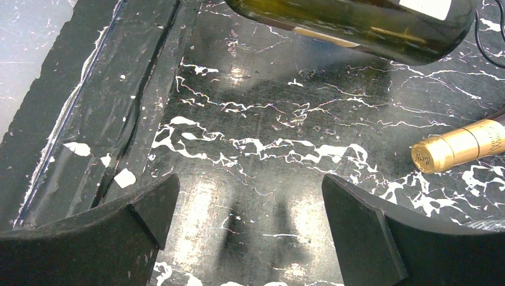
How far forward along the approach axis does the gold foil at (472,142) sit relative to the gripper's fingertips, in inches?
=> 1.9 inches or so.
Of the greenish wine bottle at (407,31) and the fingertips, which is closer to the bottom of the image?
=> The fingertips are nearer the bottom of the image than the greenish wine bottle at (407,31).
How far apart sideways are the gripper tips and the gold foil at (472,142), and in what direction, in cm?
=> Best guess: 17.6 centimeters right.
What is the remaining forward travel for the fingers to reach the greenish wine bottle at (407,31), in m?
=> 0.113 meters forward.
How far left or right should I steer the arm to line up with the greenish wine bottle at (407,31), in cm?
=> Probably 12.3 centimeters right.
